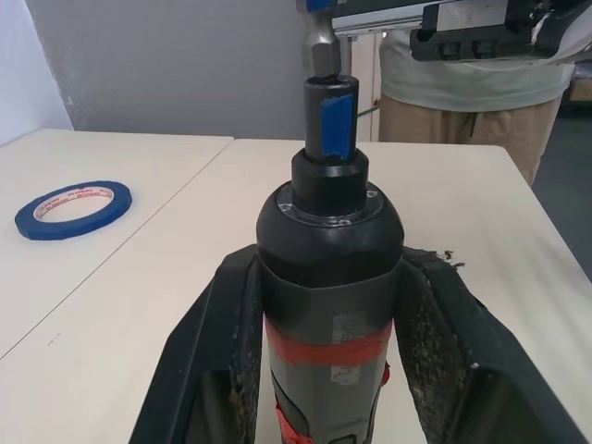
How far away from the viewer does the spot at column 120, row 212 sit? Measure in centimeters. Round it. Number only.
39

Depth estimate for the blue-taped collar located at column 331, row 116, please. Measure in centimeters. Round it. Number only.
7

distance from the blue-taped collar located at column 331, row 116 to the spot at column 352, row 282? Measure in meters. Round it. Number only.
0.03

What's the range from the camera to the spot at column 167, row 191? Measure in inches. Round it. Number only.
17

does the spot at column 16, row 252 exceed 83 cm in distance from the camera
no

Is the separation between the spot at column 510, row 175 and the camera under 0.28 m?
no

